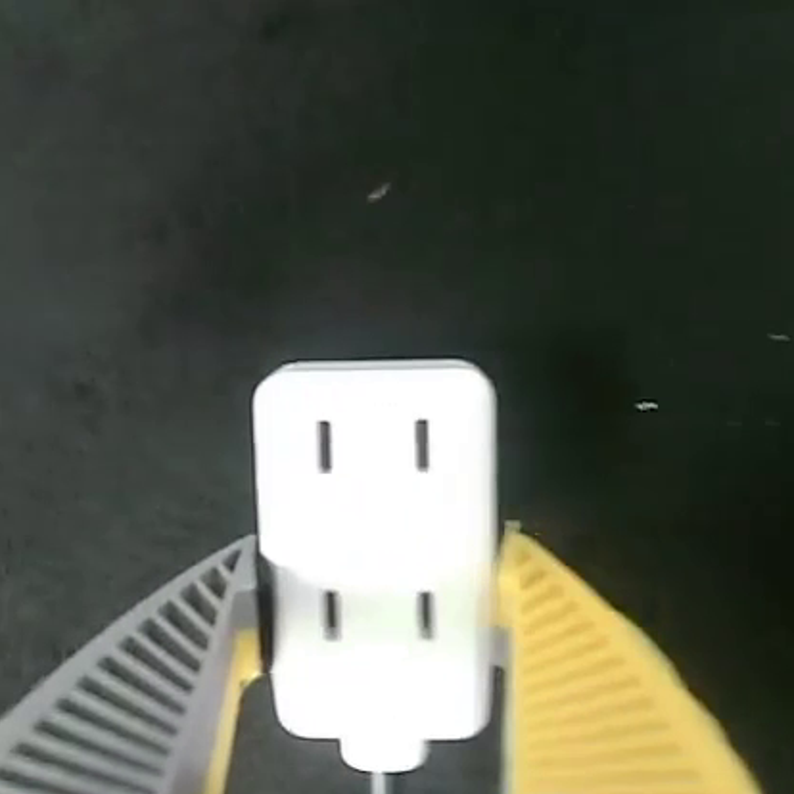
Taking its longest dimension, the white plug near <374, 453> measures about 56 mm.
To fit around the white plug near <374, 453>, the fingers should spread 31 mm.
